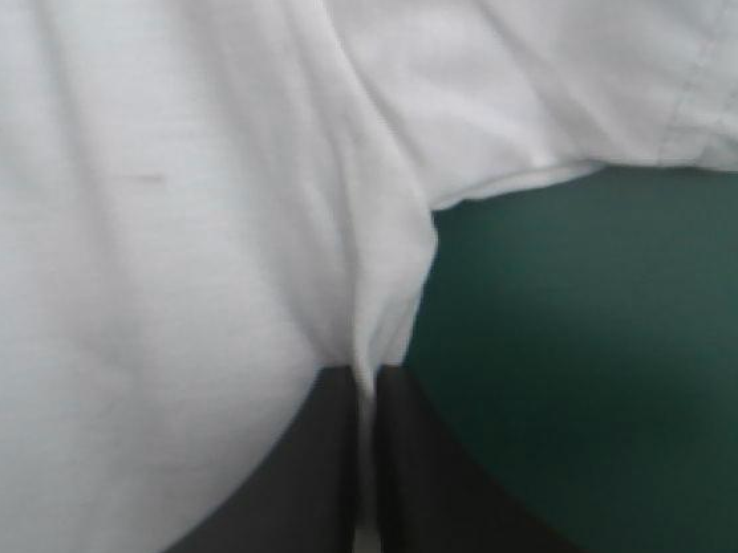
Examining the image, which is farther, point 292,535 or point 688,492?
point 688,492

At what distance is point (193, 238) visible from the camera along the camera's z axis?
11.9 cm

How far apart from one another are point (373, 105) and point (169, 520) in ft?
0.290

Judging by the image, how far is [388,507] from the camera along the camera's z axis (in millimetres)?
100

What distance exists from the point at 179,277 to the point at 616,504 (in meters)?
0.091

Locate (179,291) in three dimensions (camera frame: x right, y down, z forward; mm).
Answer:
(-35, 3, 120)

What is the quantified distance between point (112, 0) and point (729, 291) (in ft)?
0.396

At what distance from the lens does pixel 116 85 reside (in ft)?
0.377

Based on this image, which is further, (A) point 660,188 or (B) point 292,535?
(A) point 660,188

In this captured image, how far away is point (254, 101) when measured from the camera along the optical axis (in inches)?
4.55

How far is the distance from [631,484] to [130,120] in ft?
0.371

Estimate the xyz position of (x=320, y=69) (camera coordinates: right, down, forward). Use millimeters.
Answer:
(-8, -36, 113)

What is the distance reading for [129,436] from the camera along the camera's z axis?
127 mm

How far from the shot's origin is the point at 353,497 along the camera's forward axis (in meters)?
0.110

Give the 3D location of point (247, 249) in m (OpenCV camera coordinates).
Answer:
(-0.022, -0.005, 0.120)

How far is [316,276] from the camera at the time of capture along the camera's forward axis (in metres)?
0.120

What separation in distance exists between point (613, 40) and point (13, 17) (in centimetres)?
10.6

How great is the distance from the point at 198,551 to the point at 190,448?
0.204ft

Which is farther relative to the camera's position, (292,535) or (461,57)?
(461,57)

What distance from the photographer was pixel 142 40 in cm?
11.5

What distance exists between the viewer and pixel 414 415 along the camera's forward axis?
0.099m
